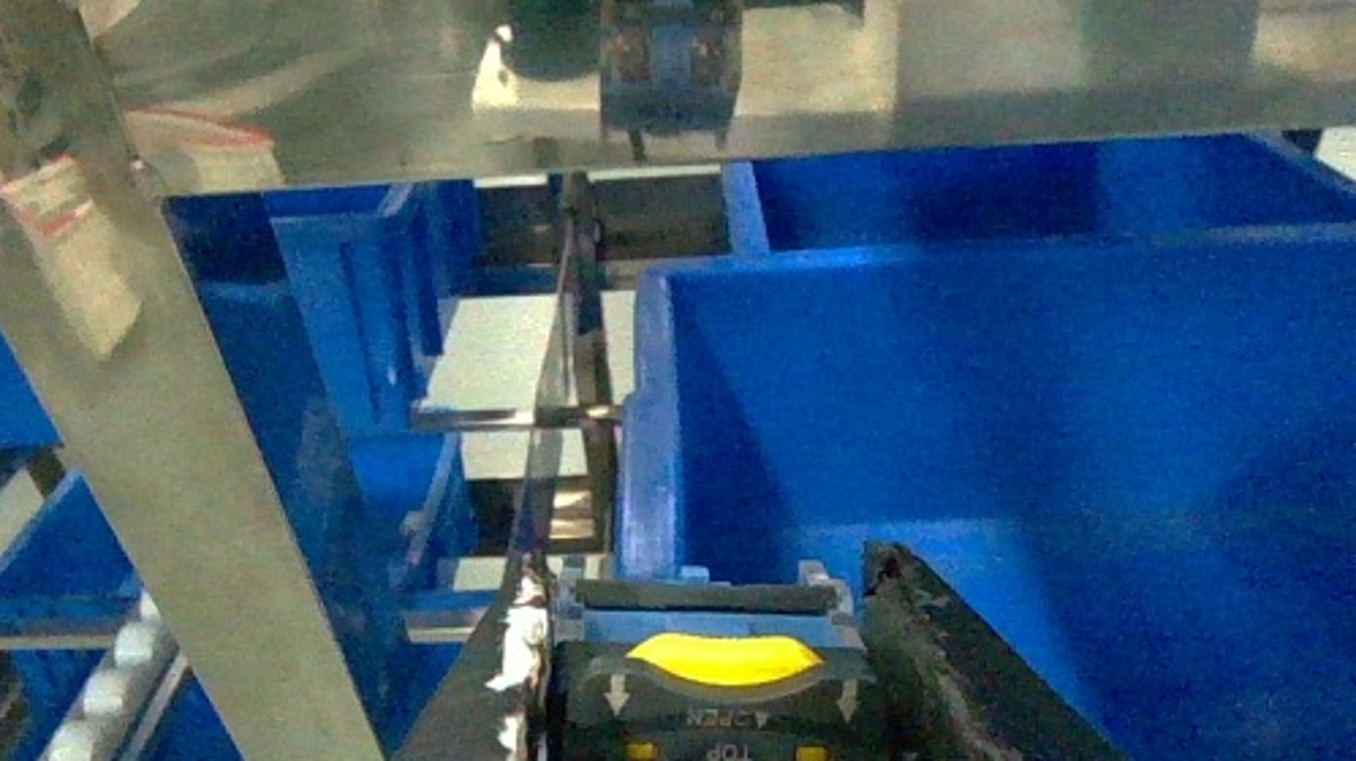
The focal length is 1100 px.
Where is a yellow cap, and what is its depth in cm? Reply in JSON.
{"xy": [751, 659], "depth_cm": 8.9}
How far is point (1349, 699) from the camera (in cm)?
51.6
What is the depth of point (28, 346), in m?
0.195
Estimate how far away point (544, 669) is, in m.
0.079
